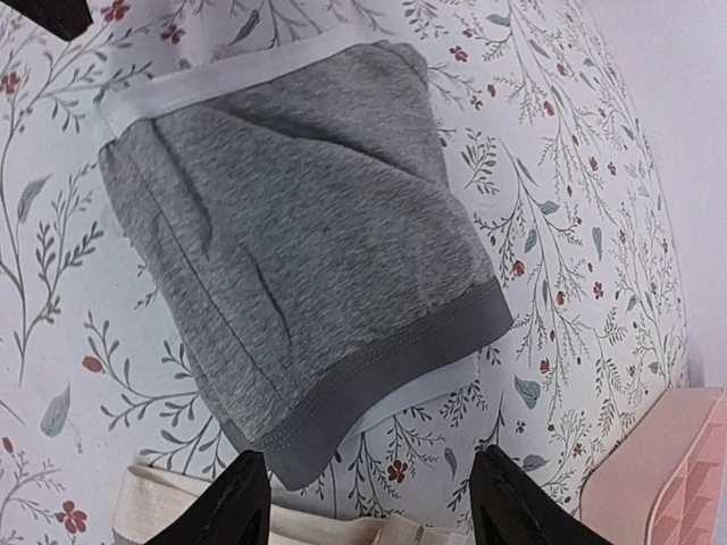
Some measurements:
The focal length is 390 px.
The camera is separated from the spot at x=448, y=405 by 0.225 meters.
The spot at x=448, y=405 and the spot at x=44, y=365 are 0.226 meters apart.
The depth of the spot at x=209, y=509 is 0.063 meters.
In camera coordinates, the spot at x=156, y=287 has a depth of 0.166 meters.
The z-distance from the camera to the spot at x=44, y=365 is 0.137 meters.
Going straight from the spot at x=209, y=509 to the spot at x=377, y=22 covers 0.290 meters.
The spot at x=164, y=133 and the spot at x=156, y=287 are 0.072 meters apart.
The distance between the camera and the spot at x=377, y=22 comes out to 0.240 meters.
